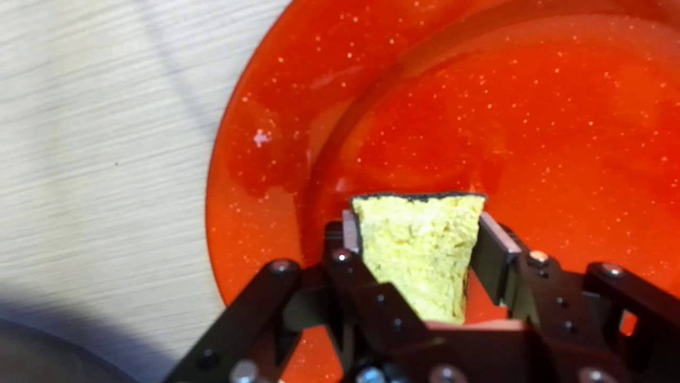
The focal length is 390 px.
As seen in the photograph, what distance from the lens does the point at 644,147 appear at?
0.15 metres

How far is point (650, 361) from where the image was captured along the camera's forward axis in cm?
10.6

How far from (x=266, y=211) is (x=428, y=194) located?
0.218ft

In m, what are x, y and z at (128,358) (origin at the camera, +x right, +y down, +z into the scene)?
(-0.122, 0.096, 0.225)

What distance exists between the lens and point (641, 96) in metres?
0.14

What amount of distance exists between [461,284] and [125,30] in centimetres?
15.9

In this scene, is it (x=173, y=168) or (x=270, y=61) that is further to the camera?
(x=173, y=168)

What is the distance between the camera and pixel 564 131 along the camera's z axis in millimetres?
149

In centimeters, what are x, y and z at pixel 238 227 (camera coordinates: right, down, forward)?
(-4.2, 1.5, 16.3)

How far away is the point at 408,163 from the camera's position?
0.16 metres

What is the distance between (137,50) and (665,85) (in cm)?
19.2

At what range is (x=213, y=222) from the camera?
0.16 meters

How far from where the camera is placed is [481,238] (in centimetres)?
15.3

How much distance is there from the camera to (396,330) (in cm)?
8.9

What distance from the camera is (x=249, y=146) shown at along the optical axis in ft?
0.48

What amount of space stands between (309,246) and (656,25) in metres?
0.15

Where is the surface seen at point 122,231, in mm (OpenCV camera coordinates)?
(-101, 18, 182)

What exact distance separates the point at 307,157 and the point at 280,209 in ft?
0.08

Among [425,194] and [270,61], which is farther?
[425,194]

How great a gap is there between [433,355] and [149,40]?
0.14 m
